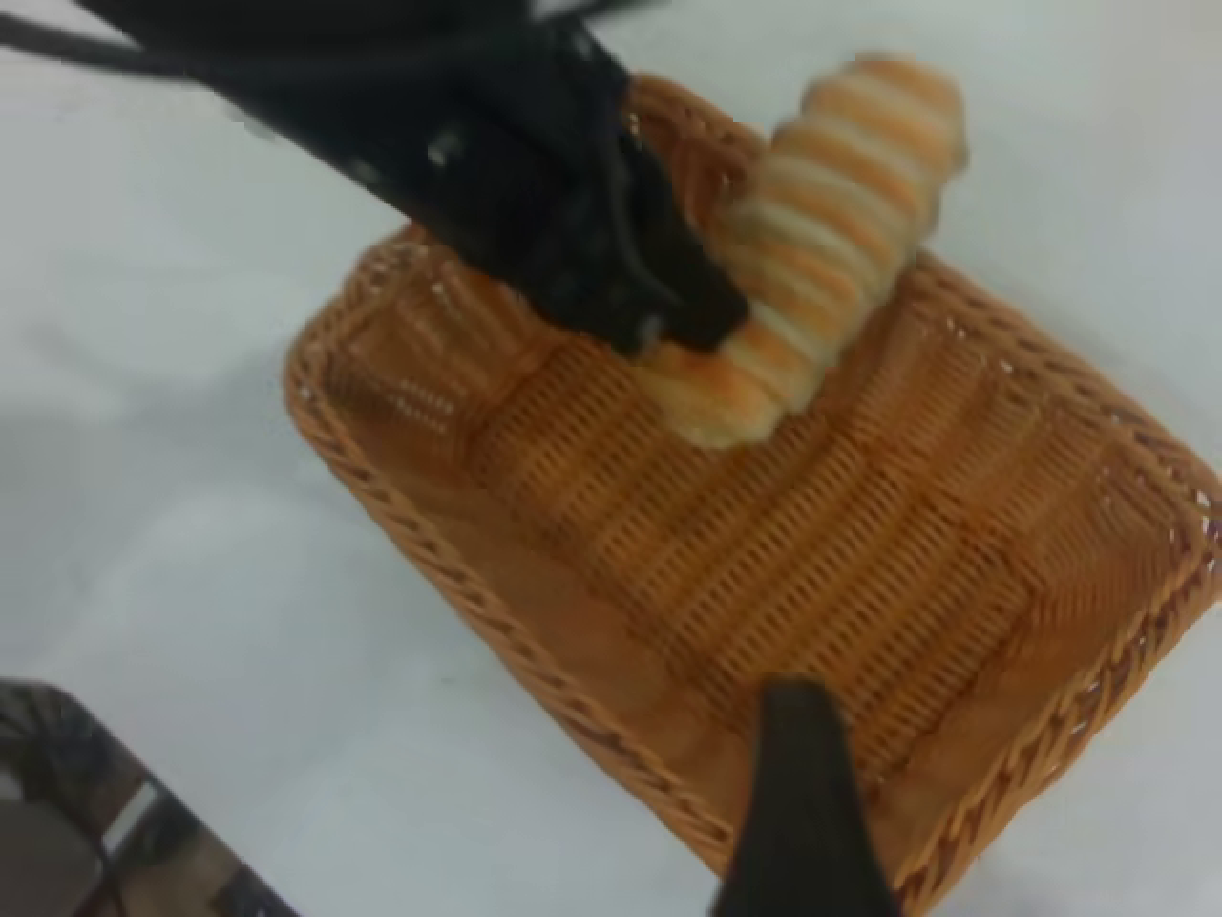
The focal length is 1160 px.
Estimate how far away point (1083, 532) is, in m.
0.415
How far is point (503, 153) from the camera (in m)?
0.281
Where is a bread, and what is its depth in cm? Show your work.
Pixel: (802, 241)
Edges: (682, 434), (929, 69)
Size in pixels = √((929 - 682)² + (434 - 69)²) = 441 px
Physical size ≈ 14.0 cm
Distance = focal length · physical size / size in pixels = 1160 · 14.0 / 441 = 36.8 cm
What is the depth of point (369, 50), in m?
0.238
